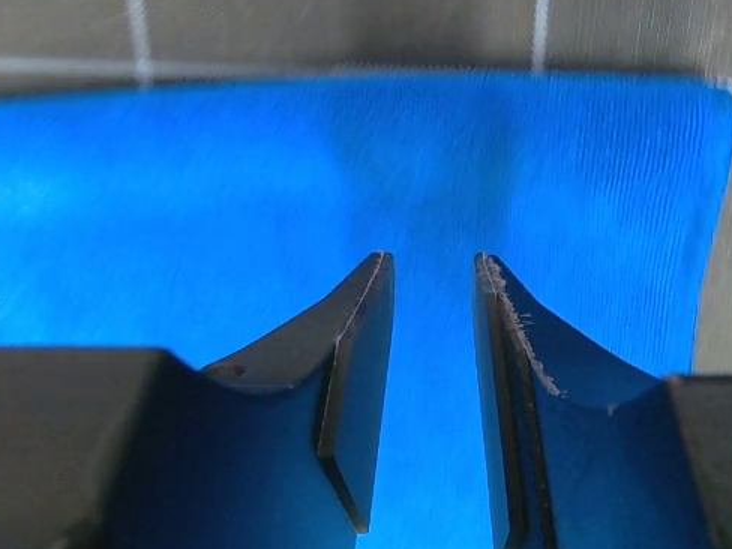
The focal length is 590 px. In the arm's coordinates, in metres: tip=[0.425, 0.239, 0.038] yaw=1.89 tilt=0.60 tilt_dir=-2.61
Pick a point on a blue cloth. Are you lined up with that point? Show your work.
Blue cloth: at (177, 218)
Spot straight below the gripper: (438, 247)
Error right in the picture ≈ -0.078 m
Error up in the picture ≈ 0.003 m
Picture right, in the arm's axes = (cos(yaw), sin(yaw)) = (cos(1.89), sin(1.89)) = (-0.314, 0.949)
Picture up, in the arm's axes = (-sin(yaw), cos(yaw)) = (-0.949, -0.314)
Move = error right × picture right + error up × picture up = -0.078 × (-0.314, 0.949) + 0.003 × (-0.949, -0.314) = (0.022, -0.075) m
Target = tip + move = (0.425, 0.239) + (0.022, -0.075) = (0.447, 0.164) m
Distance to move = √(0.022² + (-0.075)²) = 0.078 m
Lined up (within 0.02 m)? 0.078 ≥ 0.02, so no
